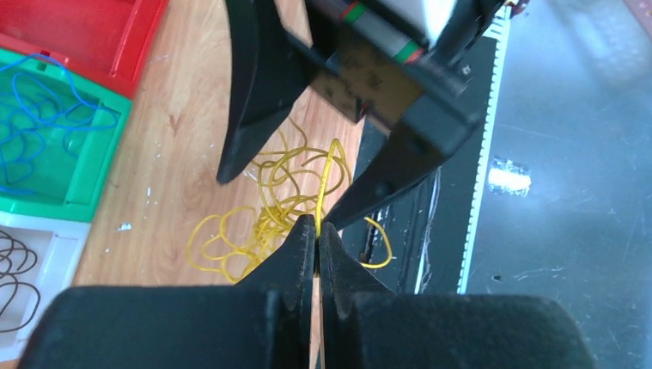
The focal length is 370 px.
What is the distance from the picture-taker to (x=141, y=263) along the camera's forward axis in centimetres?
37.3

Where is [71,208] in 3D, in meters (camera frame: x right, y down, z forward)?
(-0.223, 0.021, 0.317)

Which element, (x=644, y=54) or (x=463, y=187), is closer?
(x=463, y=187)

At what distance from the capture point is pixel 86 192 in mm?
328

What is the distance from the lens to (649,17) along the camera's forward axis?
51.5 centimetres

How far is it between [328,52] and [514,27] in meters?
0.426

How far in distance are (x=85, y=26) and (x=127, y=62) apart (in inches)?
3.10

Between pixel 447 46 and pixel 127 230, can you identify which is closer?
pixel 447 46

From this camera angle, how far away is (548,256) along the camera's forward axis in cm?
48.4

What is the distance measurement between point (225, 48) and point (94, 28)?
0.131 metres

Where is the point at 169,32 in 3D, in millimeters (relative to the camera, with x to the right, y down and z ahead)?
(-166, -161, 386)

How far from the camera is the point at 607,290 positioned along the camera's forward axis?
0.505 metres

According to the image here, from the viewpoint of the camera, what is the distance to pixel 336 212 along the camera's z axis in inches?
6.94

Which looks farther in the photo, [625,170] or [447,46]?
[625,170]

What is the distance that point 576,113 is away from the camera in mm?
503

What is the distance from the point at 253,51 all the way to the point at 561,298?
0.516m

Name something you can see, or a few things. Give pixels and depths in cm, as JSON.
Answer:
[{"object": "green bin", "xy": [94, 186], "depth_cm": 33.3}]

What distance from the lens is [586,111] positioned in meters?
0.506
